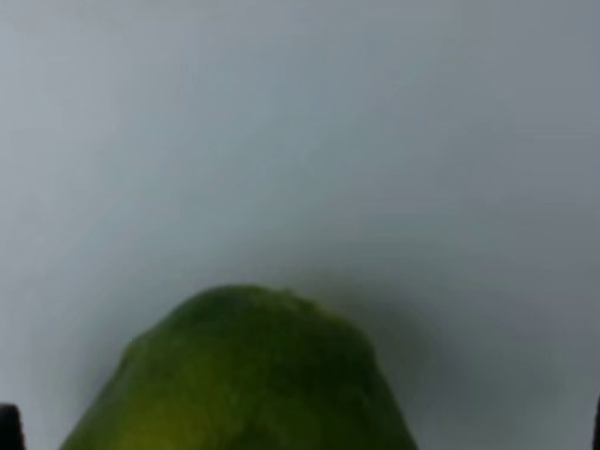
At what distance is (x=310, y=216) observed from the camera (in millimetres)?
149

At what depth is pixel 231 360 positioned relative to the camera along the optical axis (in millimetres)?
100

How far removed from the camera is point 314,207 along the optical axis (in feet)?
0.488

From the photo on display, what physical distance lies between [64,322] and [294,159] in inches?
2.31

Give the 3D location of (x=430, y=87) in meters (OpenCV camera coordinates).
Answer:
(0.026, -0.027, 0.147)

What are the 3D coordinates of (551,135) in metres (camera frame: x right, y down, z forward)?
(0.050, -0.018, 0.148)

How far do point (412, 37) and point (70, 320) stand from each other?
0.091 meters

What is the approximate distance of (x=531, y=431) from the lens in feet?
0.502

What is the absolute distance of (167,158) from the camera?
0.148 meters

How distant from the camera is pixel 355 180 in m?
0.148

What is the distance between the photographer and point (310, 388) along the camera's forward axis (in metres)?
0.098

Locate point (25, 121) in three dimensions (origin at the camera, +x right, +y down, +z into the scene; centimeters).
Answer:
(-5.5, -2.1, 14.6)

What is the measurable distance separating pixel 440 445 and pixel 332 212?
54 mm

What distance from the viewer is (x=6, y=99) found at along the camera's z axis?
14.6 centimetres

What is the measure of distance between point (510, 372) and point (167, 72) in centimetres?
9.4

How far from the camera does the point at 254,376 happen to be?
98mm

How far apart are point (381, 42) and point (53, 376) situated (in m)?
0.096

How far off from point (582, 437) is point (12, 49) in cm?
14.1
